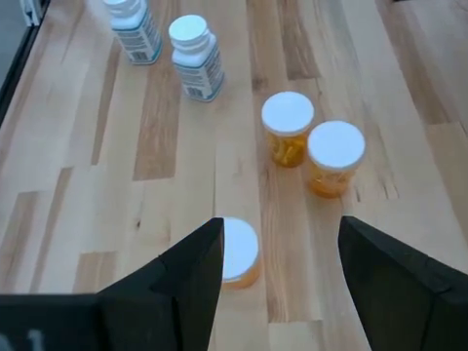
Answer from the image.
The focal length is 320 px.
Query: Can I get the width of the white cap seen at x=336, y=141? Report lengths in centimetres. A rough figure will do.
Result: 4
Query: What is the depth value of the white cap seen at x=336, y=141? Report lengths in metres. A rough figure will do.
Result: 0.26
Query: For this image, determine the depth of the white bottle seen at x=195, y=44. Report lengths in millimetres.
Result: 317
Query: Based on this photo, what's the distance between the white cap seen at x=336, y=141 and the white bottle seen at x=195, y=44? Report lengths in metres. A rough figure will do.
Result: 0.17
